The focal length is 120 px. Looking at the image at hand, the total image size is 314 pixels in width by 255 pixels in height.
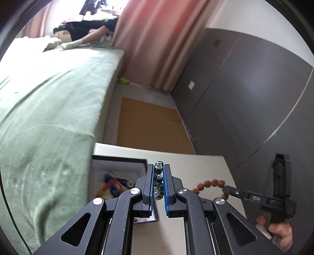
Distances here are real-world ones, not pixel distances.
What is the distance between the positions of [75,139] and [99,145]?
0.067 meters

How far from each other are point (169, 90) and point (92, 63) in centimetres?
124.8

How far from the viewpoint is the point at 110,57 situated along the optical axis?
78.1 centimetres

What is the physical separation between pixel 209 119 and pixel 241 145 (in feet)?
1.298

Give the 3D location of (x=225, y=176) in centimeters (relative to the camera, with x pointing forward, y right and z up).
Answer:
(35.3, 23.2, -13.8)

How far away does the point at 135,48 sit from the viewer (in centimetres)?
114.9

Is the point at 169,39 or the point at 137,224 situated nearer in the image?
the point at 137,224

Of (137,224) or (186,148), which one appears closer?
(137,224)

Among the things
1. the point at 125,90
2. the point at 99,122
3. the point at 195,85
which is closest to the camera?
the point at 99,122

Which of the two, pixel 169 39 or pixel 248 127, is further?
pixel 169 39

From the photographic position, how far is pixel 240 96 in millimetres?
683

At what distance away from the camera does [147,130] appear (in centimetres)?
102.6

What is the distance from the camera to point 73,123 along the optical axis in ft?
0.877

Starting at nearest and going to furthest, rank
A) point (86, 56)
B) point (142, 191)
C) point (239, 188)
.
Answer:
point (142, 191), point (239, 188), point (86, 56)

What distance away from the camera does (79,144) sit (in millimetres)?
241

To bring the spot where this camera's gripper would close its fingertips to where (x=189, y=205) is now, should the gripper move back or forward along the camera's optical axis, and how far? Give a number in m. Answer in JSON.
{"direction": "back", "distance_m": 0.068}

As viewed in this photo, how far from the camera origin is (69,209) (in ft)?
0.467

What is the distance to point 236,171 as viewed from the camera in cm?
65.1

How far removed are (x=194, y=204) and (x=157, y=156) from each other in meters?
0.249

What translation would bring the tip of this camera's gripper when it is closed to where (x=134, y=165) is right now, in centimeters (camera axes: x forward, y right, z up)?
(9.2, -4.4, -2.0)

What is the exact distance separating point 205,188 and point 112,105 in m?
1.056

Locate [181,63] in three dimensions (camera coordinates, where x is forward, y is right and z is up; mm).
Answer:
(1353, 303, 942)

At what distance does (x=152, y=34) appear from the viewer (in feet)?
3.322

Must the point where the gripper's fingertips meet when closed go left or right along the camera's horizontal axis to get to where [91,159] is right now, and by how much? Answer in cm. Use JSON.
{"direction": "left", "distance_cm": 11.2}

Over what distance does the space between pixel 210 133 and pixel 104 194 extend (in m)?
0.933

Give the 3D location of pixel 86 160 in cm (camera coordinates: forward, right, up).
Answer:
(22.8, -15.6, -5.3)

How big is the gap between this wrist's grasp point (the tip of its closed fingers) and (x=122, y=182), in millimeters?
114
